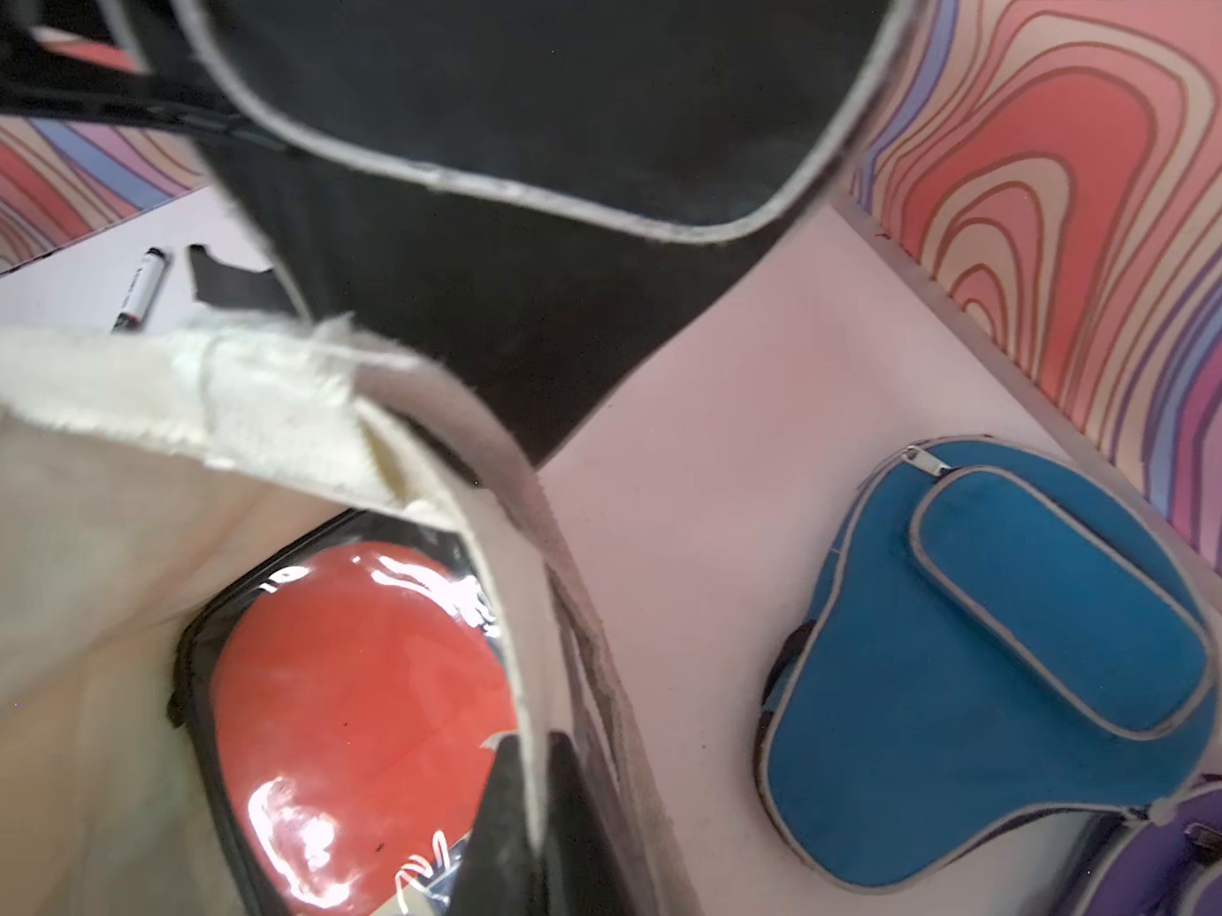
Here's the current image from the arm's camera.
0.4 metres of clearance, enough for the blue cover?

Yep.

